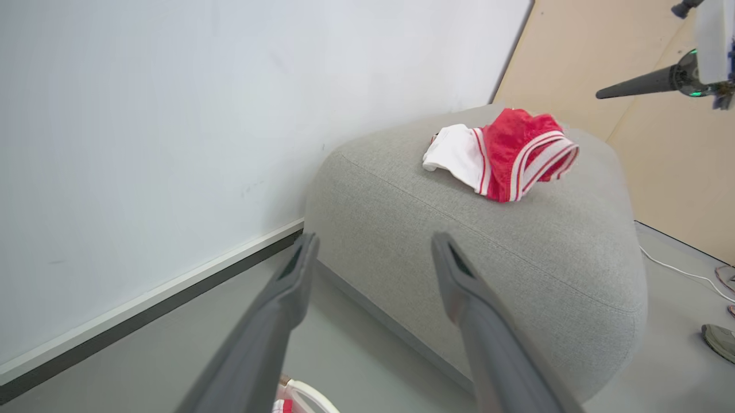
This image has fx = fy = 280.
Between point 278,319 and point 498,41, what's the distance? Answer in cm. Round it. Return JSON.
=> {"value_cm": 154}
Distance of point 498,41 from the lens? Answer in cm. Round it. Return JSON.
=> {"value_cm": 122}
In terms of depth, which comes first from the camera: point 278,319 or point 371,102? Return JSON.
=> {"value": "point 278,319"}
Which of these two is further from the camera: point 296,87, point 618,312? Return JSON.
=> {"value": "point 296,87"}
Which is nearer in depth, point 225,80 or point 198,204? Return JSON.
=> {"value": "point 225,80"}
